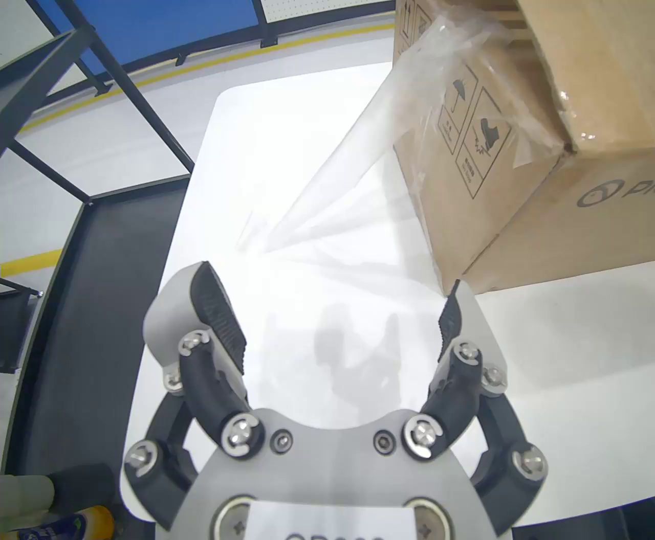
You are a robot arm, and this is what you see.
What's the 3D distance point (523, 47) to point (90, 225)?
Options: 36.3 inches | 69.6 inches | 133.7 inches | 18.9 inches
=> 36.3 inches
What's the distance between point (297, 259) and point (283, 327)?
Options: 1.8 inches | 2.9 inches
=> 2.9 inches
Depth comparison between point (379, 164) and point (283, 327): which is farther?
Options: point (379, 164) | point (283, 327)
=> point (379, 164)
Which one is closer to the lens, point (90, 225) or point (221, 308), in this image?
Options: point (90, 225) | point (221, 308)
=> point (221, 308)
